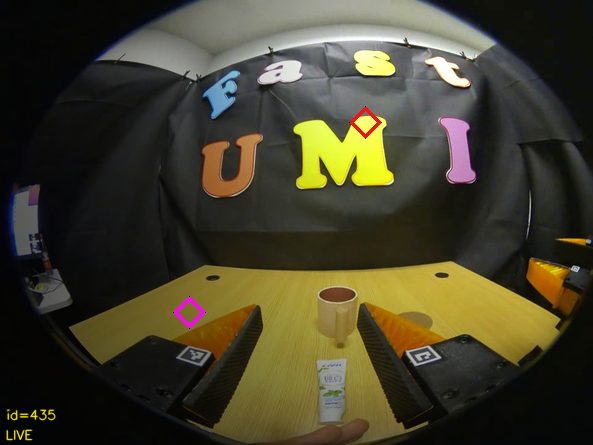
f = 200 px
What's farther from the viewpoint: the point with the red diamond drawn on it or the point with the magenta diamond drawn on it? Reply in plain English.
The point with the red diamond drawn on it, I'd say.
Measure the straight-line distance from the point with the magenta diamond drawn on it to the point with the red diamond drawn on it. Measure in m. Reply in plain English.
It comes to 0.869 m.
